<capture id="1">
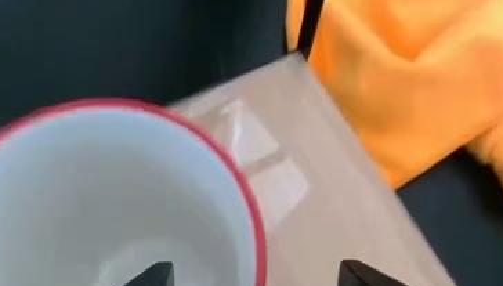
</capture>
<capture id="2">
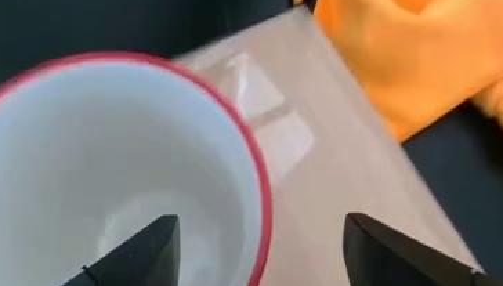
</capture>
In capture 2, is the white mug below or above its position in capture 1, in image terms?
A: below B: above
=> B
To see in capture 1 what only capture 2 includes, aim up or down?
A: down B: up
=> A
